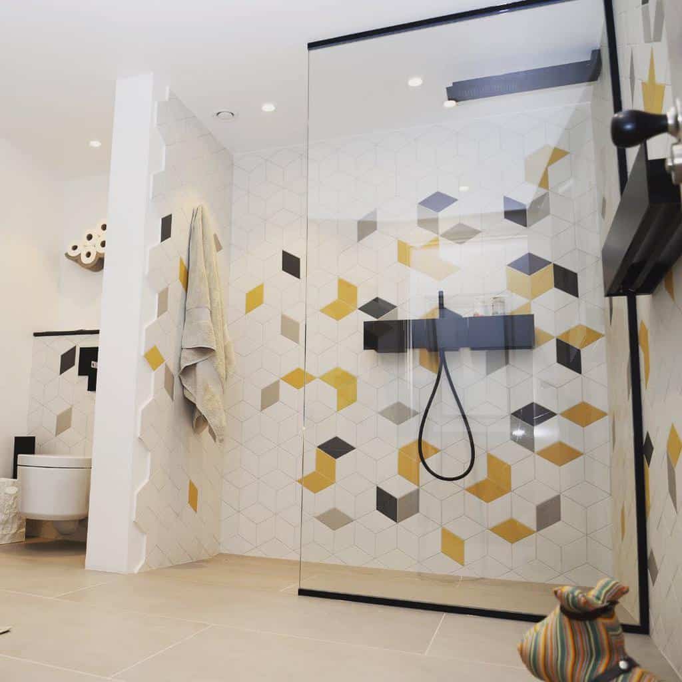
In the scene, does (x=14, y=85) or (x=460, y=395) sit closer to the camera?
(x=460, y=395)

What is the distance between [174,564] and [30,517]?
83 cm

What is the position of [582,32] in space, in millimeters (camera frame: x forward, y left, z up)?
(2125, -843, 1075)

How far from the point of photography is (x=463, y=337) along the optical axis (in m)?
2.12

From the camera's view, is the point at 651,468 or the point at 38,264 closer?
the point at 651,468

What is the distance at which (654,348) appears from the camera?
5.66 ft

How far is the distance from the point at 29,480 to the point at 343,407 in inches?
68.5

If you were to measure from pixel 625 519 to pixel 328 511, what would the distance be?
1.00 meters

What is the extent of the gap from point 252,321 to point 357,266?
1.21 meters

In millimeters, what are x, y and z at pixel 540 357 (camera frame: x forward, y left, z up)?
(2043, -669, -55)

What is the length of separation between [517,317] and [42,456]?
235cm

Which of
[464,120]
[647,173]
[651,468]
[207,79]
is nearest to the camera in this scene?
[647,173]

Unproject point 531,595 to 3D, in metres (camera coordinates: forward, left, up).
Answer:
(1.97, -0.62, -0.82)

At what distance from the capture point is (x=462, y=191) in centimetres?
217

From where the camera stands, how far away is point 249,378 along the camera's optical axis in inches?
130

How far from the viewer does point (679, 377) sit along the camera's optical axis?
4.87ft

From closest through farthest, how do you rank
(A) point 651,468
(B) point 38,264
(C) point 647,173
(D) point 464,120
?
1. (C) point 647,173
2. (A) point 651,468
3. (D) point 464,120
4. (B) point 38,264

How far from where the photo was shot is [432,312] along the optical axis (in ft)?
7.10

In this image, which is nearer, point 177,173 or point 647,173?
point 647,173

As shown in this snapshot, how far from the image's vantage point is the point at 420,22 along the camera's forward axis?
2363 mm

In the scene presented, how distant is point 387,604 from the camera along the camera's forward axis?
7.04ft

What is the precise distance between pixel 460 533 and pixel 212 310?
1.61 meters

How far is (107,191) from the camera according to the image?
397 cm
